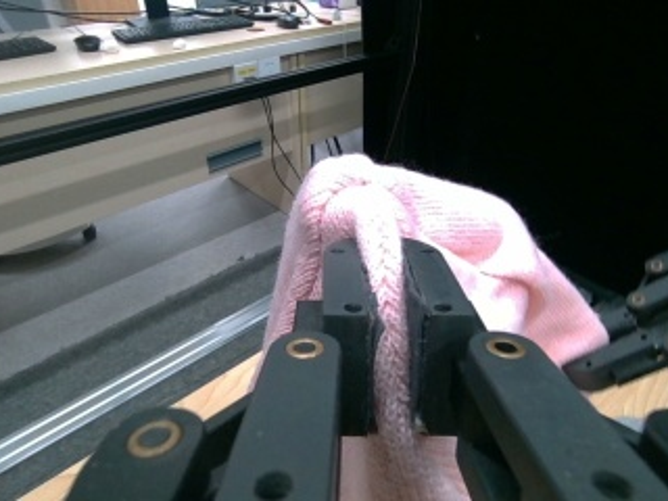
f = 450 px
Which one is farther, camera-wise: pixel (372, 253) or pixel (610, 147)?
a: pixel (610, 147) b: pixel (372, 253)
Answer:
a
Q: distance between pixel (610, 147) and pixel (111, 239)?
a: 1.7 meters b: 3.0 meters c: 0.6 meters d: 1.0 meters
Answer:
a
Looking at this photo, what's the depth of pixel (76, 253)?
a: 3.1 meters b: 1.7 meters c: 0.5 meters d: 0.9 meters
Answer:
b
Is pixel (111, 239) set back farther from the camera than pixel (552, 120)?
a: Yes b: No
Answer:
a
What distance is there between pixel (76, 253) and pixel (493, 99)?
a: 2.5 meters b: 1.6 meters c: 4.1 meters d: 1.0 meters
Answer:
b
